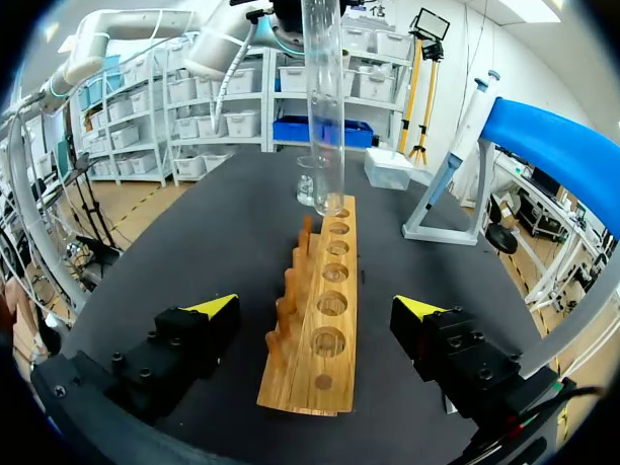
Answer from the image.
Question: Say which is more distant from the camera: the spot at pixel (459, 99) or the spot at pixel (260, 294). Answer in JSON.
Answer: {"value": "spot at pixel (459, 99)"}

Question: Tell me how far into the scene the spot at pixel (453, 180) sits, measured from the camera. Use meters. Answer in JSON.
Answer: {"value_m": 2.2}

Question: For the log: distance between the spot at pixel (329, 296) and the spot at pixel (446, 65) (meters)? Answer in JSON.
Answer: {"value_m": 2.6}

Question: Camera distance of the spot at pixel (163, 138) (meters)? Answer in JSON.
Answer: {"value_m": 2.1}

Question: Hey, which is nearer the camera, the spot at pixel (329, 296) or the spot at pixel (398, 258)? Answer in JSON.
Answer: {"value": "spot at pixel (329, 296)"}

Question: Quick one: depth of the spot at pixel (446, 65) (meters)? Answer in JSON.
Answer: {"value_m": 1.4}

Question: How far does the spot at pixel (163, 138) sit from the spot at pixel (459, 99) (meters)? Answer in JSON.
Answer: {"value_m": 3.6}

Question: The spot at pixel (260, 294) to the spot at pixel (398, 258), how far (meters)? Answer in JSON.
Answer: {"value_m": 0.2}

